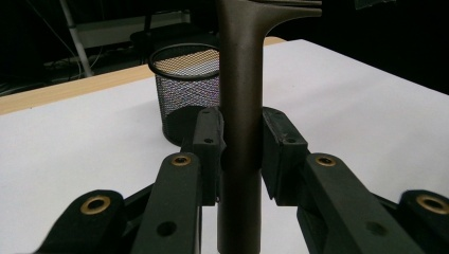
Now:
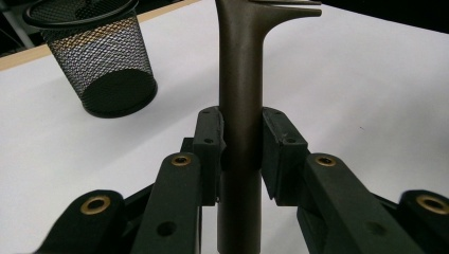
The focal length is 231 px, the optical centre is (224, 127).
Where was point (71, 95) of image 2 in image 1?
[153, 121]
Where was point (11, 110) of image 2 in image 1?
[105, 128]
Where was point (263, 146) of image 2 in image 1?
on the gripper
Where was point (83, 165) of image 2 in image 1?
hidden
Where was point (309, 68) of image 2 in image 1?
[357, 126]
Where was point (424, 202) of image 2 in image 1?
on the gripper
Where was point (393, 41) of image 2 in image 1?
[434, 110]
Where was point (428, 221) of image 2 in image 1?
on the gripper
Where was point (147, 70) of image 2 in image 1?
hidden
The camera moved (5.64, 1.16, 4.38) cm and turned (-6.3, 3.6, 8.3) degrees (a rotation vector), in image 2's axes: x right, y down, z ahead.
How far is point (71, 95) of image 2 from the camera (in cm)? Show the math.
Match in image 1: (153, 121)
Lens distortion: small
Corrected for the turn = (153, 121) rotated by (6.3, -3.6, -8.3) degrees = (134, 107)
Shift in x = 134 - 71 = 63 px
Pixels from centre = 134 - 224 = -90 px
Depth = (focal length * move right - pixels from centre * move ahead) / shift = (231 * 5.64 - (-90) * 4.38) / 63 = (1302.84 - (-394.2)) / 63 = 1697.04 / 63 = 26.9 cm
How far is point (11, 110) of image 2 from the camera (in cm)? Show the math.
Match in image 1: (105, 128)
Lens distortion: small
Corrected for the turn = (105, 128) rotated by (6.3, -3.6, -8.3) degrees = (85, 121)
Shift in x = 85 - 11 = 74 px
Pixels from centre = 85 - 224 = -139 px
Depth = (focal length * move right - pixels from centre * move ahead) / shift = (231 * 5.64 - (-139) * 4.38) / 74 = (1302.84 - (-608.82)) / 74 = 1911.66 / 74 = 25.8 cm
